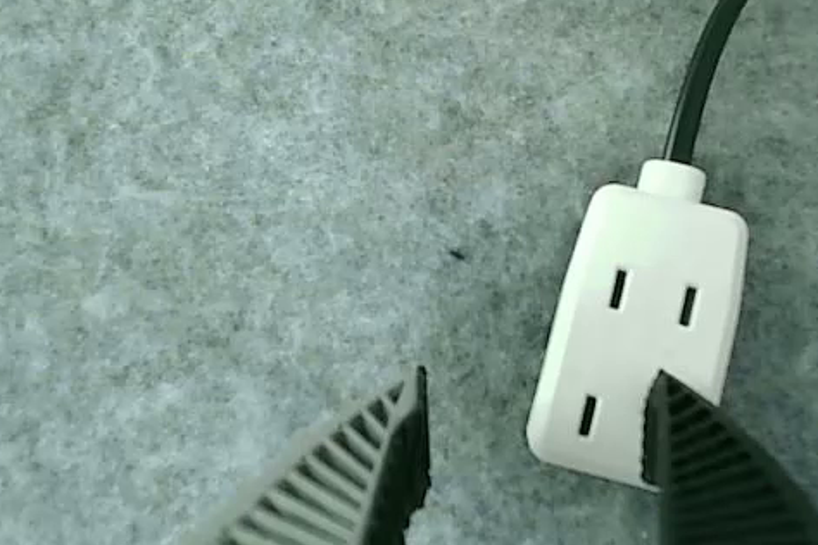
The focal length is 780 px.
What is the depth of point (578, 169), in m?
0.155
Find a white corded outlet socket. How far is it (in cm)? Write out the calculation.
Pixel: (653, 288)
Endpoints: (607, 478), (685, 164)
Span in pixels = √((685 − 607)² + (478 − 164)²) = 324 px
Physical span ≈ 5.5 cm
Distance = focal length × physical span / span in pixels = 780 × 5.5 / 324 = 13.2 cm
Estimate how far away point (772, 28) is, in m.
0.155
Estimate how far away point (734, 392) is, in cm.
14.7
